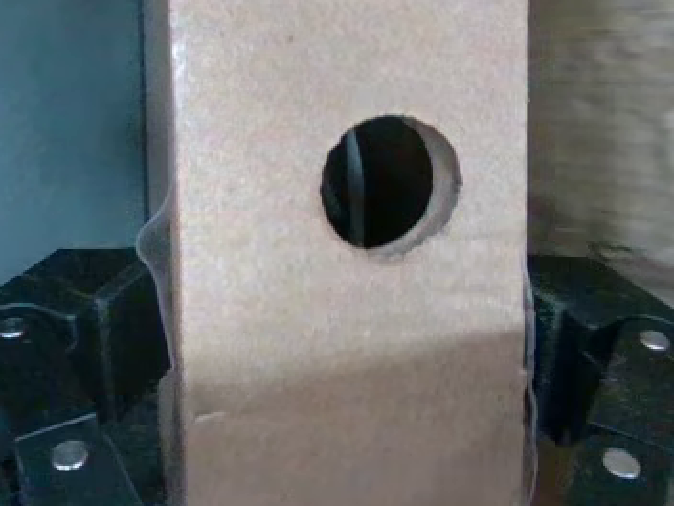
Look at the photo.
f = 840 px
Please tell me whether the spot at x=422, y=292 or the spot at x=87, y=41 is farther from the camera. spot at x=87, y=41
Please tell me whether the spot at x=77, y=503 or the spot at x=334, y=499 is farther from the camera. spot at x=334, y=499
Please tell me whether the spot at x=52, y=480 or the spot at x=295, y=445 is farther from the camera. spot at x=295, y=445
Say whether the spot at x=261, y=160 is located less than 7 inches from the camera that shot this. Yes or no? yes
what's the real distance the spot at x=261, y=160 to the spot at x=77, y=503
Answer in inches. Just the number. 2.0
What distance separates the spot at x=295, y=445 from the spot at x=334, y=499? Answer in inches. Just the number. 0.4
